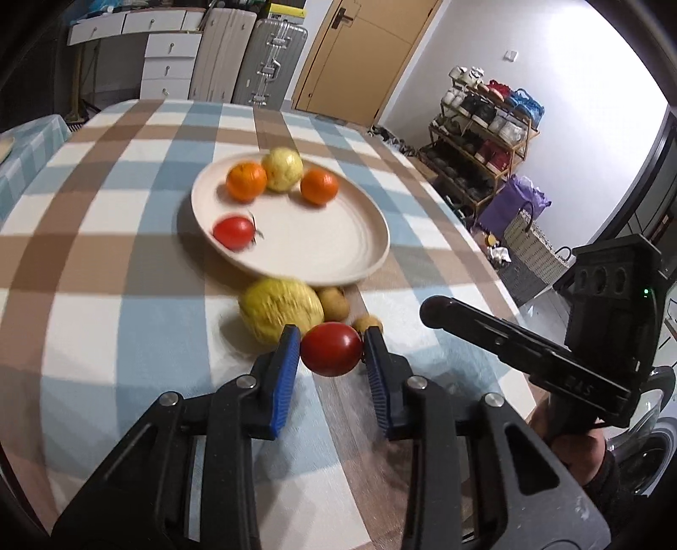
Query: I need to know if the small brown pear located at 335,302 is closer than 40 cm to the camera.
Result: yes
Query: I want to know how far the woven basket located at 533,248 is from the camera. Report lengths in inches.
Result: 38.4 in
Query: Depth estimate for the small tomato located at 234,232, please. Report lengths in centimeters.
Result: 21.7 cm
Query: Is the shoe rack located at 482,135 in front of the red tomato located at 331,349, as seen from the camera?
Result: no
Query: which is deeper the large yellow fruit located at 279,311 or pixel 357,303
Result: pixel 357,303
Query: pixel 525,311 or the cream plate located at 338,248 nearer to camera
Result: the cream plate located at 338,248
